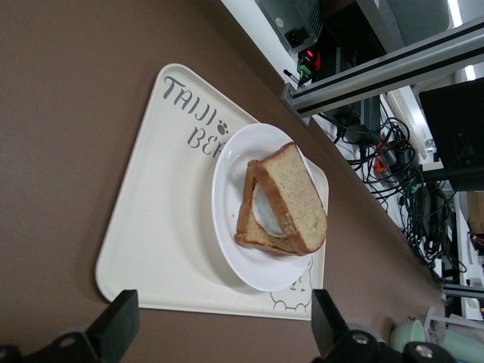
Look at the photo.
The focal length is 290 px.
the plate seen at (227,219) approach depth from the fingertips = 214 millimetres.
end effector to the egg-bearing slice seen at (261,216) axial = 227 millimetres.
the cream tray seen at (159,219) depth along approach from the fingertips = 143 millimetres.
left-right and up-down from the gripper axis to the egg-bearing slice seen at (261,216) = Right by 32 millimetres and up by 0 millimetres.
the cream tray seen at (159,219) left-right relation to gripper = Left.
the cream tray seen at (159,219) height off gripper centerline, wrist view = Up by 13 millimetres.
